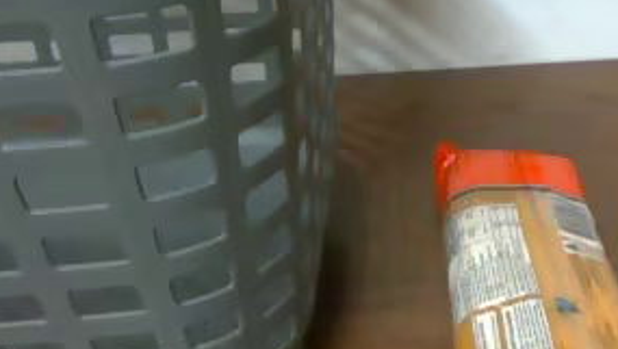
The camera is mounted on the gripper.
Q1. Which one is more distant from the lens: the point at (261,1) or the point at (293,139)?
A1. The point at (293,139) is the more distant one.

Q2. Which one is more distant from the lens: the point at (246,172) or the point at (564,1)?
A2. The point at (564,1) is the more distant one.

Q3. Which one is more distant from the lens: the point at (410,185) or the point at (235,165)?
A3. The point at (410,185) is the more distant one.

